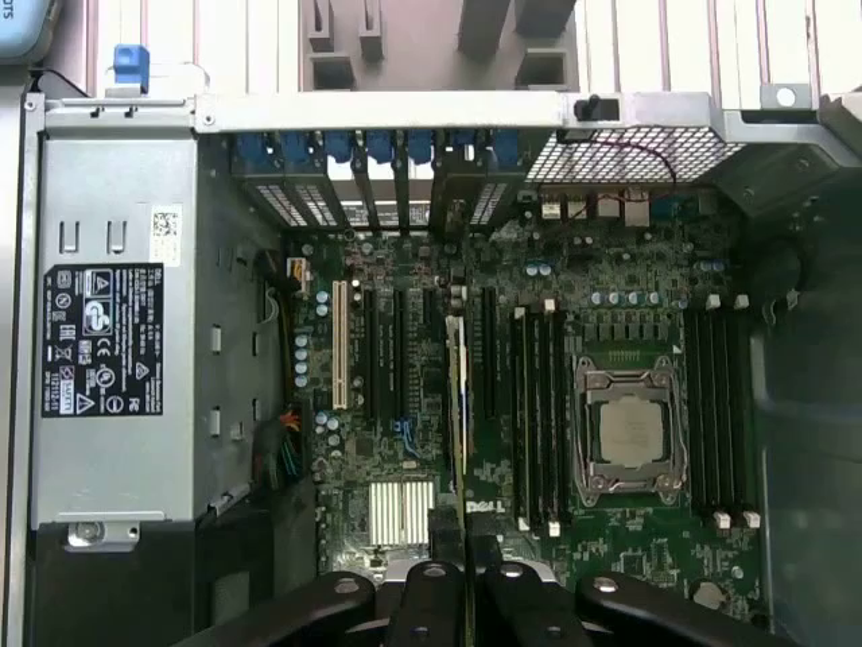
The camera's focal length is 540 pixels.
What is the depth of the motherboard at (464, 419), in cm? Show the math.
Real size ≈ 30.9 cm
Endpoints: (306, 429), (747, 402)
Size in the image = √((747 − 306)² + (429 − 402)²) = 442 px
Depth = focal length × real size ÷ size in the image = 540 × 30.9 ÷ 442 = 37.8 cm
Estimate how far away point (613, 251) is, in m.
0.380
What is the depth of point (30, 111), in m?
0.223
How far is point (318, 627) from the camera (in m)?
0.096
